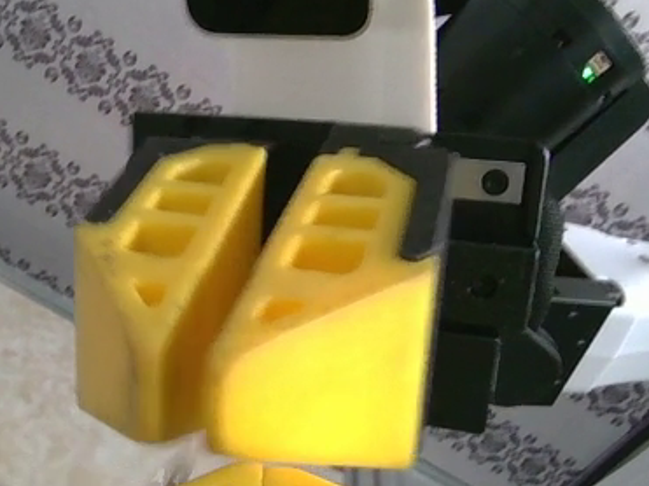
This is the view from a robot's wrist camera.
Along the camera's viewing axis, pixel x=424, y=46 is 15.4 centimetres out.
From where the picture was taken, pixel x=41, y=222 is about 71.5 centimetres away.
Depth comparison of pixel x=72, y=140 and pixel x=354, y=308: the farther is pixel x=72, y=140.
